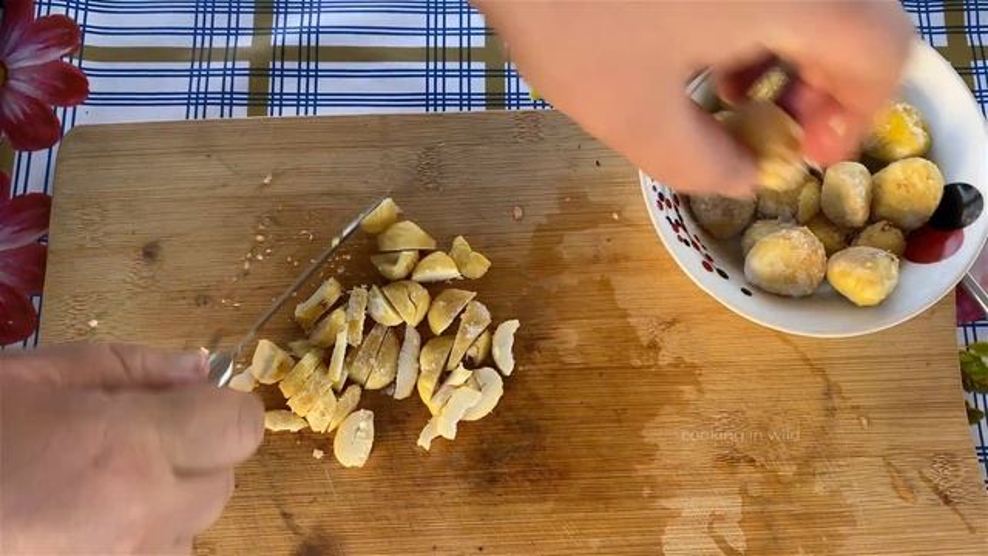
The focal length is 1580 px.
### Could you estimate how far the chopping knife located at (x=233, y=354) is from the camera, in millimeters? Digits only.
686

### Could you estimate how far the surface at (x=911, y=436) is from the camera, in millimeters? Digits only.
676

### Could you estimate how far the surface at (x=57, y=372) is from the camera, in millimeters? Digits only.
515

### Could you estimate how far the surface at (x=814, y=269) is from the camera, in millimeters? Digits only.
646

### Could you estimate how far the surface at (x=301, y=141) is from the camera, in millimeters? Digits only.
721

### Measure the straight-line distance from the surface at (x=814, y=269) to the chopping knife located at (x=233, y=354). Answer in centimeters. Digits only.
25.0

